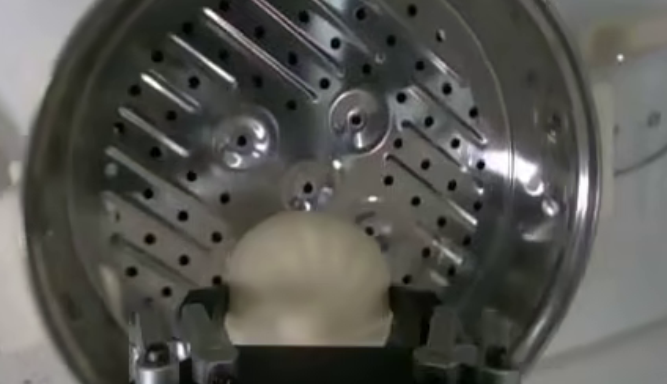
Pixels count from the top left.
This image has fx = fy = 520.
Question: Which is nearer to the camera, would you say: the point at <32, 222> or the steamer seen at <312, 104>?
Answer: The point at <32, 222>

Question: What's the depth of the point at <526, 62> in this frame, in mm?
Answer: 305 millimeters

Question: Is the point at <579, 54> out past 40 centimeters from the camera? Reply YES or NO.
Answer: NO

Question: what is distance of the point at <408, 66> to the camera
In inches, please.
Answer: 12.6 inches

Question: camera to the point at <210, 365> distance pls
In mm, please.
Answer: 143 millimeters

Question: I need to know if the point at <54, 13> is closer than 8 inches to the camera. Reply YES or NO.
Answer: NO

